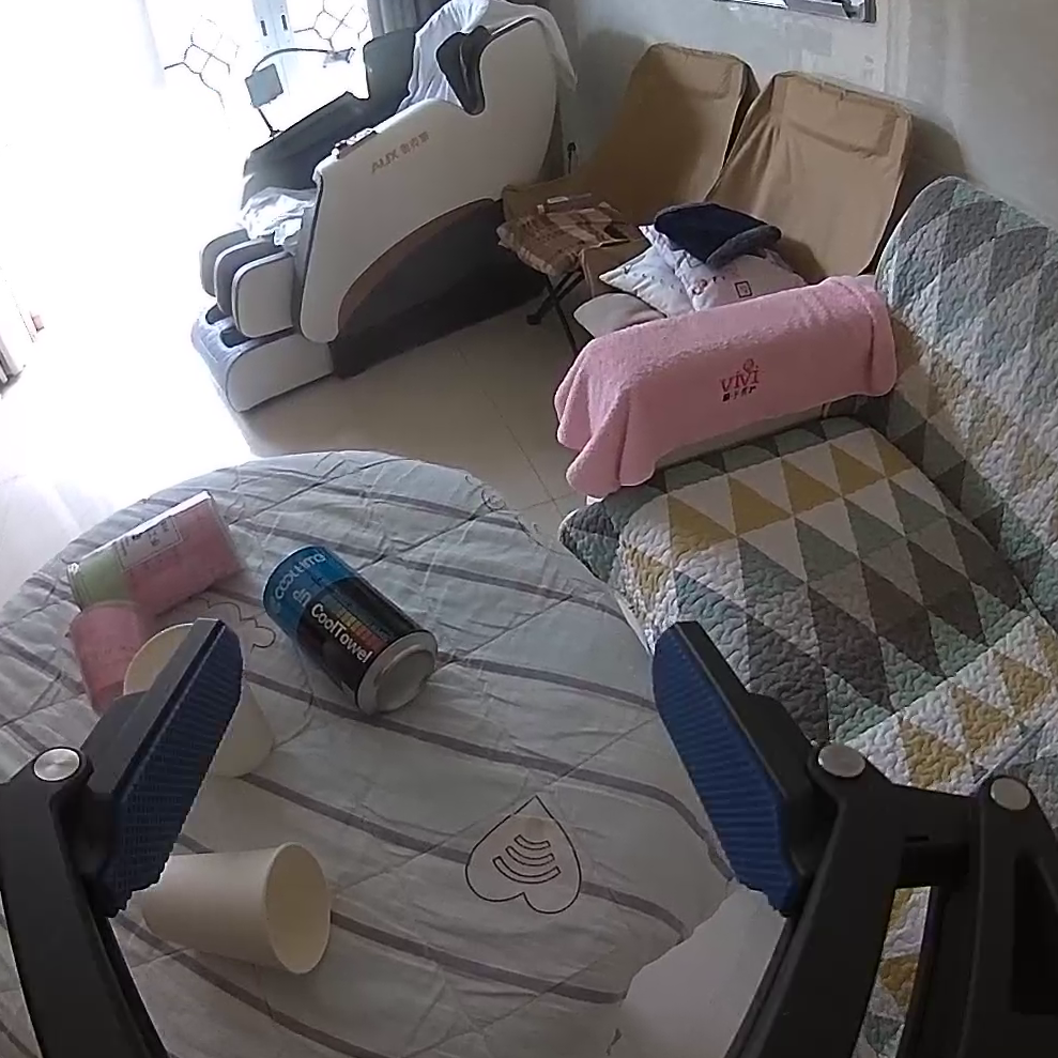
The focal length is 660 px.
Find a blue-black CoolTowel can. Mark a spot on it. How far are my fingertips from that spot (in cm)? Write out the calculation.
Where the fingertips would meet: pixel (449, 643), depth ~ 12.9 cm
Blue-black CoolTowel can: pixel (327, 609), depth ~ 40.2 cm
Forward = object depth - fingertip depth = 40.2 - 12.9 = 27.3 cm
Right of the fingertips ~ -7.4 cm
Down from the fingertips ~ 5.6 cm
Straight-line distance = sqrt(forward**2 + right**2 + down**2) = sqrt(27.3**2 + (-7.4)**2 + 5.6**2) = 28.8 cm
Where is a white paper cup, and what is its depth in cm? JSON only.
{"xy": [262, 908], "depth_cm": 24.9}
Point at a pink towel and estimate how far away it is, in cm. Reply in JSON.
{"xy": [648, 392], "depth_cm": 90.7}
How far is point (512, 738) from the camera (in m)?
0.376
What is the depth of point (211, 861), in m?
0.282
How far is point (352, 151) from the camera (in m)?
1.610
